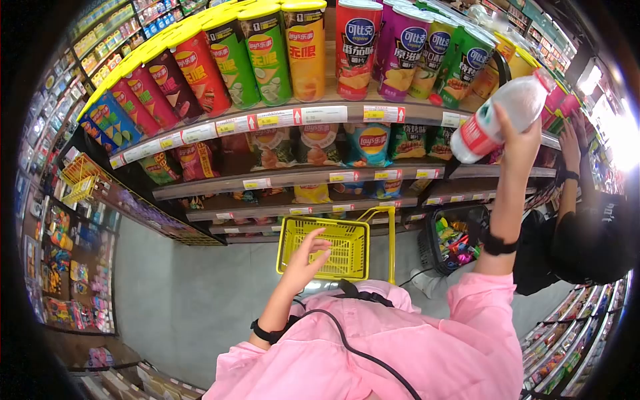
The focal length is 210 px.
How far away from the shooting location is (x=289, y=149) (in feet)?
1.94

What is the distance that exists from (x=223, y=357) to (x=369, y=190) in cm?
80.2

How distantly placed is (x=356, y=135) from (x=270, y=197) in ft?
1.68

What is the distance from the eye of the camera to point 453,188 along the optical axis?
0.88m

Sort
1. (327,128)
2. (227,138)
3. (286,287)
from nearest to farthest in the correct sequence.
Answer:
(286,287) → (327,128) → (227,138)

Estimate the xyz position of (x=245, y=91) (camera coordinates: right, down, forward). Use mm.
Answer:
(-174, -236, 358)

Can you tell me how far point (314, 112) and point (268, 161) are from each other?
245mm

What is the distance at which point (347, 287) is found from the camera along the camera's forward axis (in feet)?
1.66

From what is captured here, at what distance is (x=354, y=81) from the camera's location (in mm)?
344

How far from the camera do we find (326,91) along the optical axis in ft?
1.27

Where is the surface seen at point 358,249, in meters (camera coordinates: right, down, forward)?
(0.158, 0.237, 1.033)

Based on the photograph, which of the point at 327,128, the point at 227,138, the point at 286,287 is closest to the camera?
the point at 286,287

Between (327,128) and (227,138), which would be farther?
(227,138)

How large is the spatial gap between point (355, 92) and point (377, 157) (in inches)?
9.59

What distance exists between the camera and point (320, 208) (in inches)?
35.78

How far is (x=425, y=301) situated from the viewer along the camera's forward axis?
3.699ft

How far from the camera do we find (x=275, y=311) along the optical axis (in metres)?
0.34

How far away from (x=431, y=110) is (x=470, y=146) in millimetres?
359

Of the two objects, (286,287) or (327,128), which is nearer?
(286,287)

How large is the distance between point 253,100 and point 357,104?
8.99 inches

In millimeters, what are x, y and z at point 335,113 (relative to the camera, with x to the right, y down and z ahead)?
(16, -187, 397)

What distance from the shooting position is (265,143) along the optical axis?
22.13 inches
